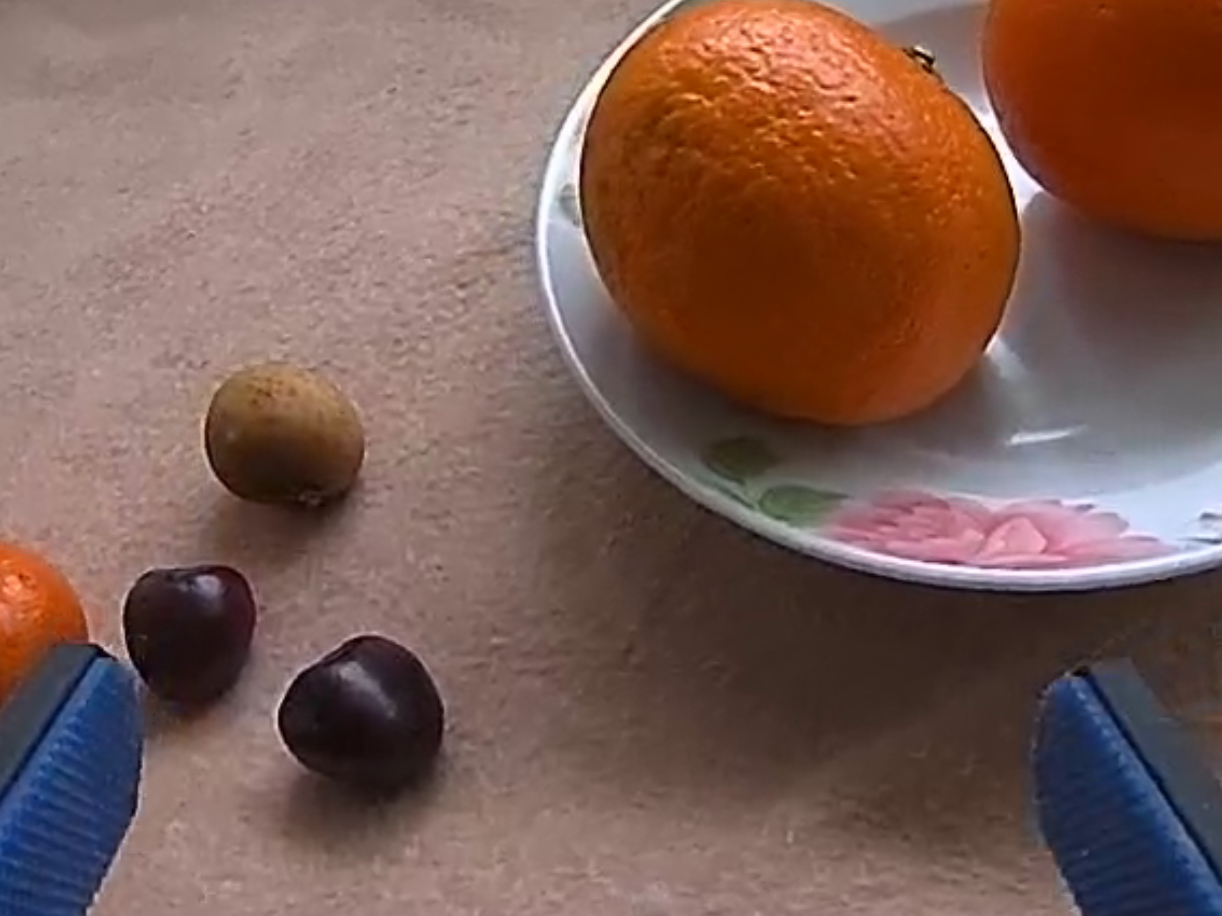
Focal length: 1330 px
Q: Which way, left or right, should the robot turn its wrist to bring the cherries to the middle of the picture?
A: left
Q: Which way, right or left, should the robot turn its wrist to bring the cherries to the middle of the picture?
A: left
